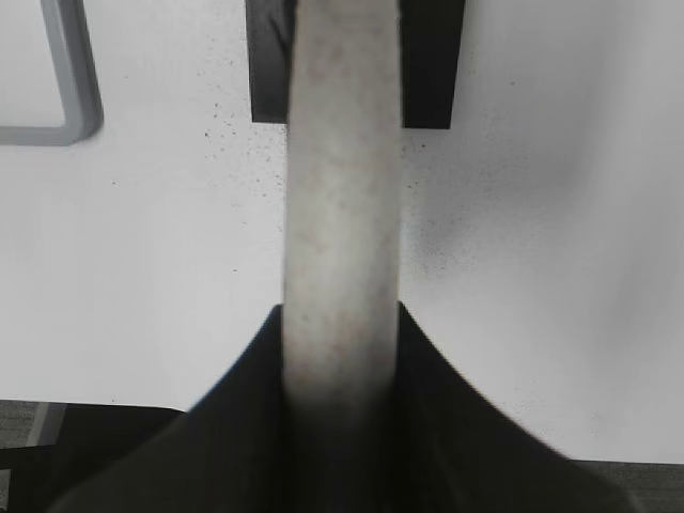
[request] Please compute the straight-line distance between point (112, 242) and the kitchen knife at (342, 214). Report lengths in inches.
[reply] approx. 7.9 in
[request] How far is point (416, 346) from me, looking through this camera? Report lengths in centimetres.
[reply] approx. 9.6 cm
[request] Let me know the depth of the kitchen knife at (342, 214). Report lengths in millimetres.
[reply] approx. 69 mm
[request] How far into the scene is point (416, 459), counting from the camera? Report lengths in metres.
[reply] approx. 0.073 m
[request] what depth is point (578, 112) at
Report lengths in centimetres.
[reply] approx. 20.5 cm
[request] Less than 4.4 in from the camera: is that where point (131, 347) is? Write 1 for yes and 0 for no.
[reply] 0
